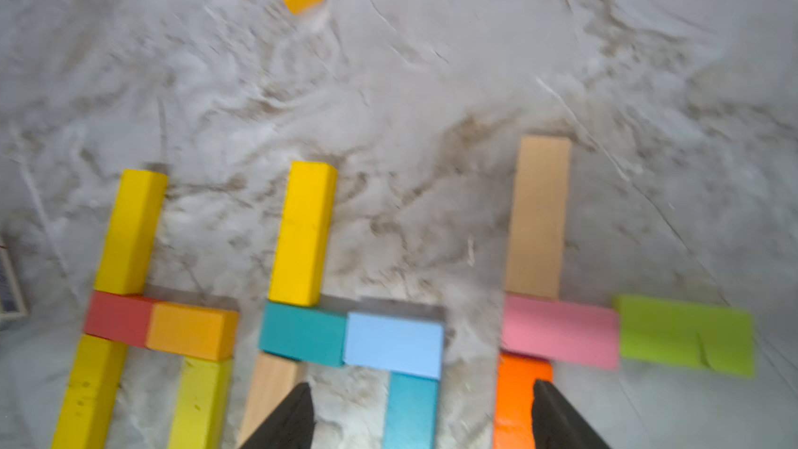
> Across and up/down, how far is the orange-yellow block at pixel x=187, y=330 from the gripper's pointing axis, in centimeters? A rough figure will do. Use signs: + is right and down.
-16, 7
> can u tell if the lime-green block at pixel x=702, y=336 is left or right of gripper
right
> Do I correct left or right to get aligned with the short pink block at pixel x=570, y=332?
right
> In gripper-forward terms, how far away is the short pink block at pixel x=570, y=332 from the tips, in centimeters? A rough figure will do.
7
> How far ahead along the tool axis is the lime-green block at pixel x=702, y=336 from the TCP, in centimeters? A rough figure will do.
6
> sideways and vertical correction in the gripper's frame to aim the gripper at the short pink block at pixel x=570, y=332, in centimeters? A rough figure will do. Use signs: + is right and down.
8, 4
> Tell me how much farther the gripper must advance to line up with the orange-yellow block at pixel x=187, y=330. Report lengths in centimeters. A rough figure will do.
10
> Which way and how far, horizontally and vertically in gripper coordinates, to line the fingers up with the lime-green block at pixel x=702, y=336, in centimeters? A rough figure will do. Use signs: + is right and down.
14, 3
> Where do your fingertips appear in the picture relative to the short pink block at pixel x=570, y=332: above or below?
below
